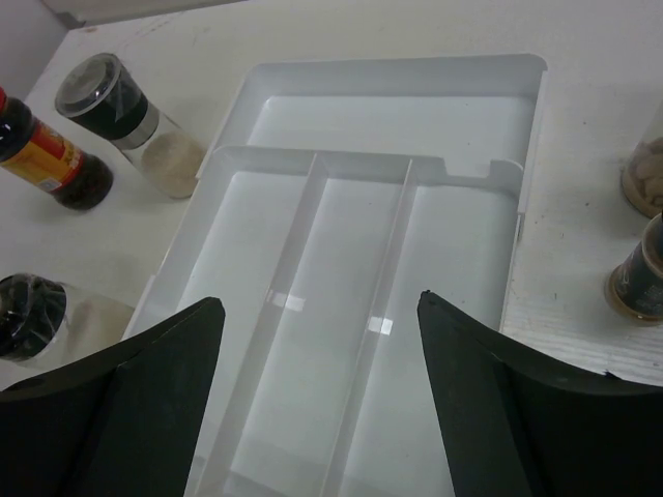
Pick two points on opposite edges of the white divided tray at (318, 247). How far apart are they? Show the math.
Physical size ≈ 26.5 cm
Opposite edges: (176, 236), (503, 306)
Apparent size = √((503 - 176)² + (306 - 236)²) = 334 px
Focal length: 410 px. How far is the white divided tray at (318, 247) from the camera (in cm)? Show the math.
Depth = focal length × physical size / apparent size = 410 × 26.5 / 334 = 32.5 cm
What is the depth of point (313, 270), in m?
0.328
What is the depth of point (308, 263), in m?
0.332
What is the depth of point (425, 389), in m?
0.267
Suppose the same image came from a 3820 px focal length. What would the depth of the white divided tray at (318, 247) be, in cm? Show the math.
Depth = focal length × physical size / apparent size = 3820 × 26.5 / 334 = 303.1 cm
